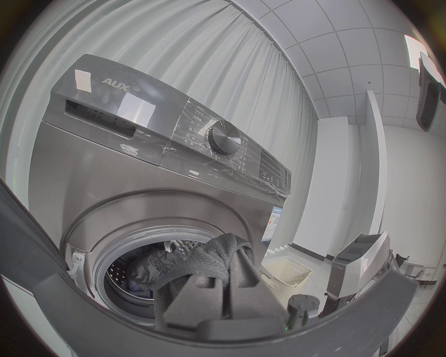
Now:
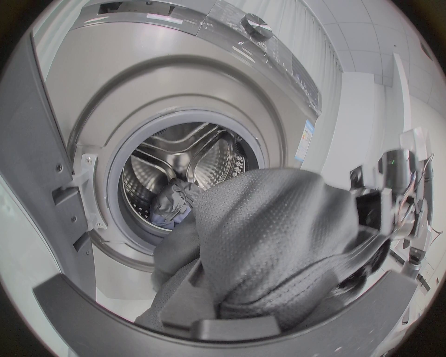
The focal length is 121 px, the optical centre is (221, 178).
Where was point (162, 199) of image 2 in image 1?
[139, 267]
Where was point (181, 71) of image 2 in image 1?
[148, 200]
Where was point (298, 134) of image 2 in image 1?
[264, 222]
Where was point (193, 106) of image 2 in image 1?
[160, 229]
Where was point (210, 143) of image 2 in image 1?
hidden
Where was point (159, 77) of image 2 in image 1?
[129, 206]
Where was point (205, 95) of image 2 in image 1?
[171, 217]
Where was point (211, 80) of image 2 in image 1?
[176, 204]
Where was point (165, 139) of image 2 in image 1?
hidden
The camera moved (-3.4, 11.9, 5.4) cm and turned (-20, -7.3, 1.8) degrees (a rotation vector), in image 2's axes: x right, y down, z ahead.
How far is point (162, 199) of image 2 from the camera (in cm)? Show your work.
Same point in image 1: (139, 267)
Lens distortion: too large to triangulate
Depth by eye ≈ 36.3 cm
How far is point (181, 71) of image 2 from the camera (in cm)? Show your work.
Same point in image 1: (148, 200)
Lens distortion: too large to triangulate
Depth by eye ≈ 12.3 cm
